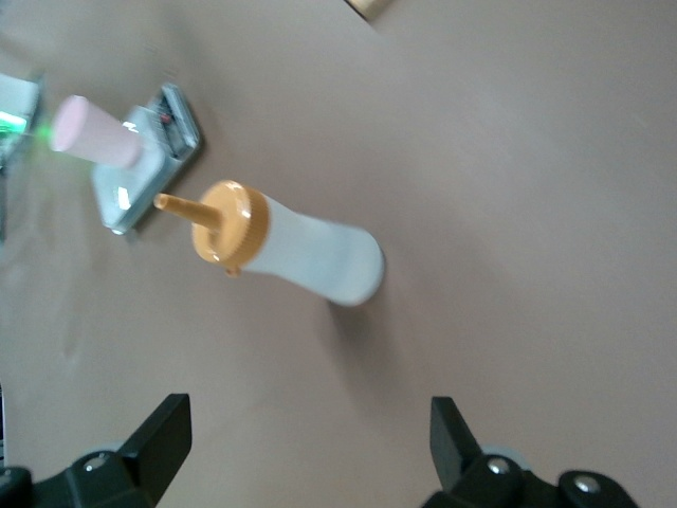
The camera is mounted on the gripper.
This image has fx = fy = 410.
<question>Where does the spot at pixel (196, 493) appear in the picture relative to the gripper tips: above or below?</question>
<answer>below</answer>
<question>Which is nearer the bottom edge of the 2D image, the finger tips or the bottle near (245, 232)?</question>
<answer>the finger tips</answer>
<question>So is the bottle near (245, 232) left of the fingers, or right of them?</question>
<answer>left</answer>
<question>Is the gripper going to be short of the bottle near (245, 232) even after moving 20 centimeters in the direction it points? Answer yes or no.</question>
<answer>no</answer>
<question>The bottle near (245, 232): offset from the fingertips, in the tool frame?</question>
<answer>left by 4.4 centimeters, up by 6.4 centimeters and forward by 8.4 centimeters</answer>
